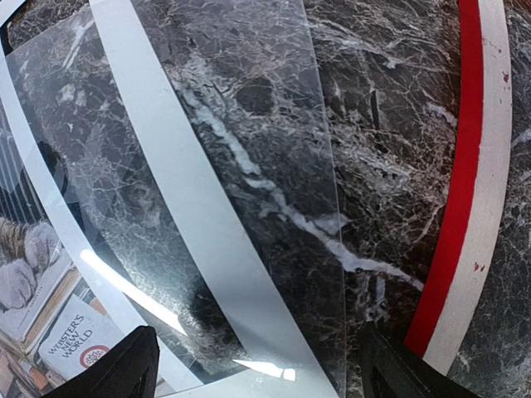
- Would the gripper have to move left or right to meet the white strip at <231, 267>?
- left
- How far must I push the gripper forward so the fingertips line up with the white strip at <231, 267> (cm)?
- 2.8 cm
